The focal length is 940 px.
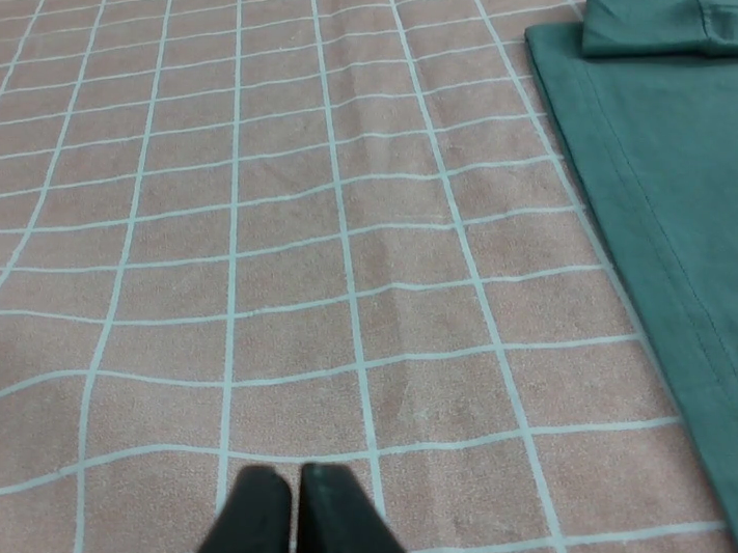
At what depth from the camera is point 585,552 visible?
0.860ft

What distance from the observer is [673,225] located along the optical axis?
0.372 m

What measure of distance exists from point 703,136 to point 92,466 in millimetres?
288

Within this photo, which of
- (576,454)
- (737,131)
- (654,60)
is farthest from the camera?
(654,60)

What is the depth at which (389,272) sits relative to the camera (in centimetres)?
36.8

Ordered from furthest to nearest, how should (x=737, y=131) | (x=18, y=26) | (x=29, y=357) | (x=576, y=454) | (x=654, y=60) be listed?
(x=18, y=26)
(x=654, y=60)
(x=737, y=131)
(x=29, y=357)
(x=576, y=454)

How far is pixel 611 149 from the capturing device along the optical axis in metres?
0.418

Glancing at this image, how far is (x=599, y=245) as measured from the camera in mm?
370

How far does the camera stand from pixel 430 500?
27.9cm

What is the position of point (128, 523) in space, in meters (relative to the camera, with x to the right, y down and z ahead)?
(-0.073, 0.075, 0.277)

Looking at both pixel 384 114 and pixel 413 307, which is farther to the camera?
pixel 384 114

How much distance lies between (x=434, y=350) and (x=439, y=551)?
3.27 inches

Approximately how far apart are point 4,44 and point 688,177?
432mm

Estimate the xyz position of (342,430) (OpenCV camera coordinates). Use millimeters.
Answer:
(-9, 50, 304)

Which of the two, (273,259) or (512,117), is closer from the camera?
(273,259)

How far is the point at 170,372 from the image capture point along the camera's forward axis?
332mm

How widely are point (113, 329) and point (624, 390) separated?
0.186 meters

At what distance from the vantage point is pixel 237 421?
0.310m

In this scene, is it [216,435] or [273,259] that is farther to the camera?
[273,259]

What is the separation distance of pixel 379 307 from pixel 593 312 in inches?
2.97

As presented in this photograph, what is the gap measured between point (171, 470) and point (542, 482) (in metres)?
0.114

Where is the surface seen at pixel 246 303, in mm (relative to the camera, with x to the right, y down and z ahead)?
(-48, 10, 361)

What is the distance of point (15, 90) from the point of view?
53.8cm
